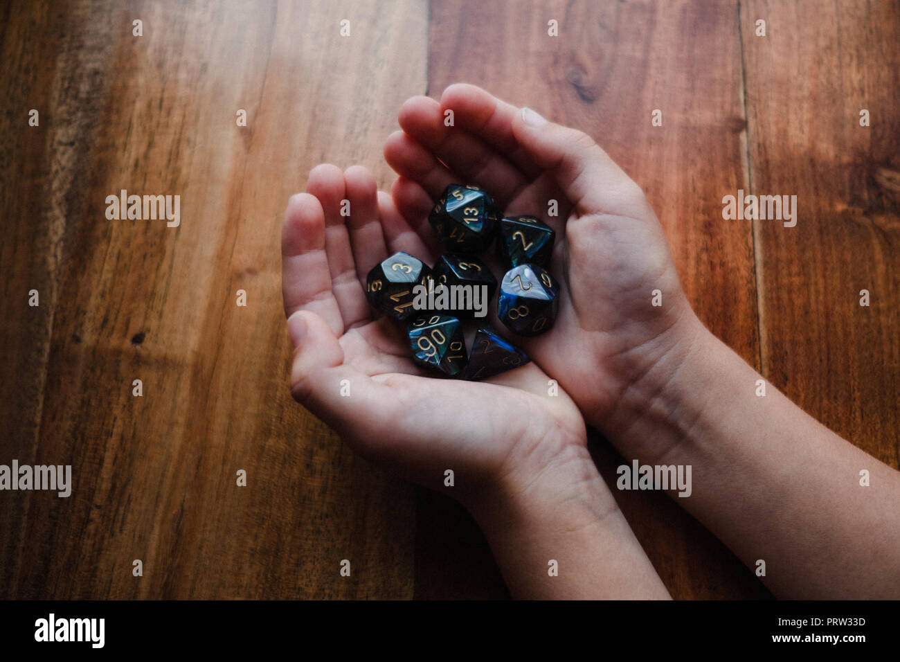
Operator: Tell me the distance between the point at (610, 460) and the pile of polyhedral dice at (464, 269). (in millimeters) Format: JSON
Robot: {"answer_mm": 78}
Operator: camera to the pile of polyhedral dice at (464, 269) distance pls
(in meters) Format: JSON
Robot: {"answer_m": 0.264}
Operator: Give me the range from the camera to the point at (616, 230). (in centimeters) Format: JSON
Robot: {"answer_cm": 25.1}
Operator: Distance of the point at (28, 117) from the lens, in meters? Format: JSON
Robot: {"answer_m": 0.295}
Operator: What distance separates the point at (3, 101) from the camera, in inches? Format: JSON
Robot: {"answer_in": 11.7}
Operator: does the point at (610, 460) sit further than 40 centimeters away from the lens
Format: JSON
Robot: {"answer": false}
